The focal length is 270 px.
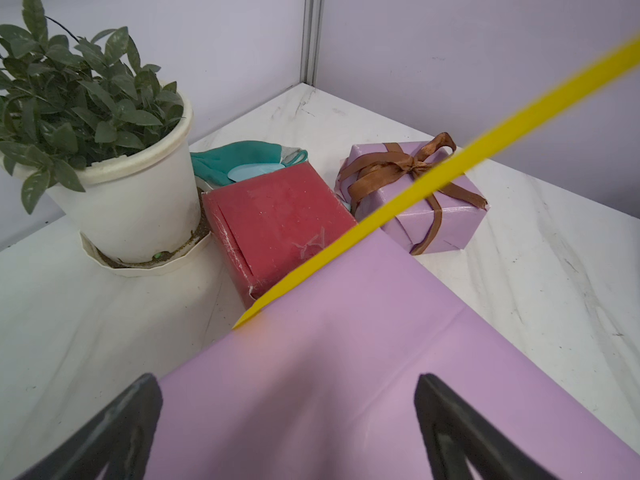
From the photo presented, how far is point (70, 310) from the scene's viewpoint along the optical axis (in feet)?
0.854

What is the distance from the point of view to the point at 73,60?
17.4 centimetres

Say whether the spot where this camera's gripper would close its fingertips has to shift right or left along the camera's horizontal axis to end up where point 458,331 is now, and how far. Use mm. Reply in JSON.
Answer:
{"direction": "right", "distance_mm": 86}

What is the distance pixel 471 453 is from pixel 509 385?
8.7 cm

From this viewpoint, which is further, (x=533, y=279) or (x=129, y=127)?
(x=533, y=279)

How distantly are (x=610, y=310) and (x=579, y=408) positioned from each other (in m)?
0.311

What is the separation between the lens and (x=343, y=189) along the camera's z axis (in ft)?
1.286

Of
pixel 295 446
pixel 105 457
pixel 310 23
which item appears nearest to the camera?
pixel 105 457

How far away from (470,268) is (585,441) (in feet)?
0.831

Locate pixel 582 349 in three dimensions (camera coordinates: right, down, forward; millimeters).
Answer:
(283, 112, 326)

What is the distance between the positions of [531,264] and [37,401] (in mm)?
569

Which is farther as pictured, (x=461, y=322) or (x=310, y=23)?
(x=310, y=23)

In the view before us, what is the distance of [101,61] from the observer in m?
0.184

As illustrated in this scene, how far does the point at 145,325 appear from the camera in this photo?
0.265 meters

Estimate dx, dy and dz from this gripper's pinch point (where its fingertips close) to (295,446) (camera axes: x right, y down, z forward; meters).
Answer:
(-0.002, 0.038, 0.026)

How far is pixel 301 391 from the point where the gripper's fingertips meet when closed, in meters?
0.045

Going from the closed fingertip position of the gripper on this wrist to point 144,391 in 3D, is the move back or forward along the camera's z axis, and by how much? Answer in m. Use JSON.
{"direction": "back", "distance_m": 0.017}

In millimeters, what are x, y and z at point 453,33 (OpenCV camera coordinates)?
(242, -354, 517)

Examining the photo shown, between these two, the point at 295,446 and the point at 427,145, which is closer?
the point at 295,446

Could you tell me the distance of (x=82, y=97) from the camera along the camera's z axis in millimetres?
179

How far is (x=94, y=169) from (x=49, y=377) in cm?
19.0

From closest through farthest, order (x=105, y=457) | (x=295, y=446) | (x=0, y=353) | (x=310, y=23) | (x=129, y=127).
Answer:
(x=105, y=457), (x=295, y=446), (x=129, y=127), (x=0, y=353), (x=310, y=23)

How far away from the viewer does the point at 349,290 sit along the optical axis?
168 millimetres

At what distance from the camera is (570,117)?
1.662 ft

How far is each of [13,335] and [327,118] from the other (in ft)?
1.851

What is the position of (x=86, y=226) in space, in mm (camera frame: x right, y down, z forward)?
(-234, -13, 245)

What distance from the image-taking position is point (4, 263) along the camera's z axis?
0.278 m
